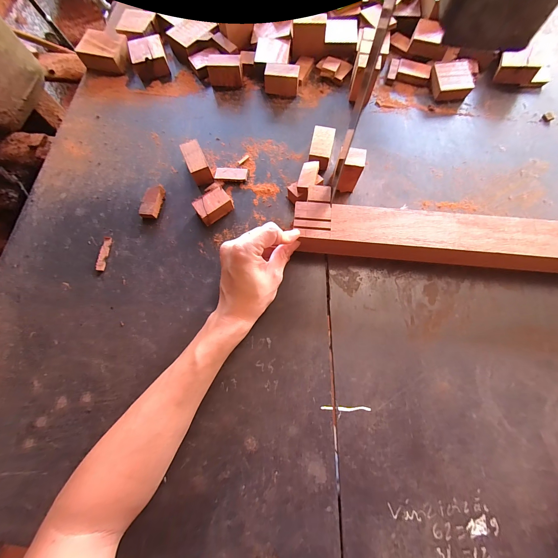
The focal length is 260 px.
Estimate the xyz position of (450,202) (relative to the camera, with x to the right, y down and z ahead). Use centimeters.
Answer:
(25.1, -11.2, 37.5)

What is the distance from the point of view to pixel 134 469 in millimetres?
234

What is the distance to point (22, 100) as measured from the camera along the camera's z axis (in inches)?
18.91

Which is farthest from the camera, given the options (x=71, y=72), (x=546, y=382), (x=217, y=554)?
(x=71, y=72)

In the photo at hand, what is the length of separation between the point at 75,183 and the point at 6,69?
281mm

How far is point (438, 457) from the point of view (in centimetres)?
28.9

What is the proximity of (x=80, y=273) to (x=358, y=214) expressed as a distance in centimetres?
38.4

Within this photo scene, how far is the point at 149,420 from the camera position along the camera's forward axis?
0.825 feet

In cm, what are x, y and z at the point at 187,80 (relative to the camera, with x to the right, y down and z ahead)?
(-16.2, -35.2, 45.4)

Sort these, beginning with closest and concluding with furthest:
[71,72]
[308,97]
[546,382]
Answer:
[546,382] → [308,97] → [71,72]

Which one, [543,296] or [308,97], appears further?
[308,97]

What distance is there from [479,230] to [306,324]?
0.789 feet

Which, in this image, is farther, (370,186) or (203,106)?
(203,106)

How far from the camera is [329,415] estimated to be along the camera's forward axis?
0.304 metres

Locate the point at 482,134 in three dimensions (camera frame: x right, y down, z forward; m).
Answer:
(0.324, -0.231, 0.409)

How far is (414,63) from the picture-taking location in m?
0.432

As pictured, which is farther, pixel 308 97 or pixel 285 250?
pixel 308 97

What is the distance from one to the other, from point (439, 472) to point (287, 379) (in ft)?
0.639

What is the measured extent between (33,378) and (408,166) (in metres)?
0.594

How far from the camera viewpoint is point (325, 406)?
0.307 meters

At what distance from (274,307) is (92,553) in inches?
10.64

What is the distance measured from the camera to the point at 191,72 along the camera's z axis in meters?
0.455

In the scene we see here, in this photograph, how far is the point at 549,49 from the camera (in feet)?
1.507
